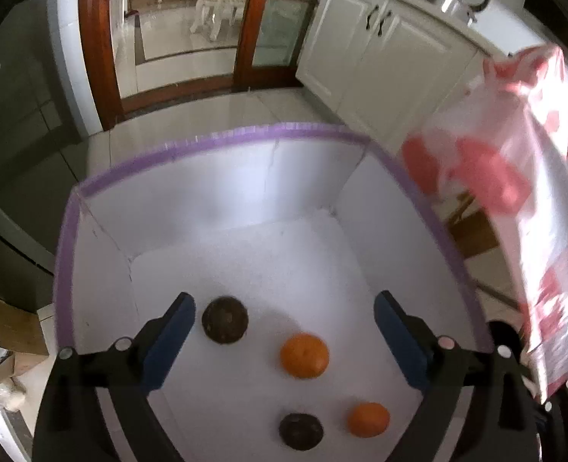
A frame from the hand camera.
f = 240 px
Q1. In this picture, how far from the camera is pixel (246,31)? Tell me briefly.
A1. Roughly 0.881 metres from the viewpoint.

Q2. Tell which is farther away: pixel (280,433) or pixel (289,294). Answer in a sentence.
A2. Pixel (289,294) sits farther back.

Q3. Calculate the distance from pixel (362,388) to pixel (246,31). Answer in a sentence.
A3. I get 1.403 metres.

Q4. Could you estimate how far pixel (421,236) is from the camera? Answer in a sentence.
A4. Its depth is about 0.176 metres.

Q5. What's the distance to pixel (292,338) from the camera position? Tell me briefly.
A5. Maybe 0.189 metres.

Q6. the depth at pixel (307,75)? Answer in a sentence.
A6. That's 1.072 metres.

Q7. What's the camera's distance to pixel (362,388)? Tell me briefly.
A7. 0.192 metres from the camera.

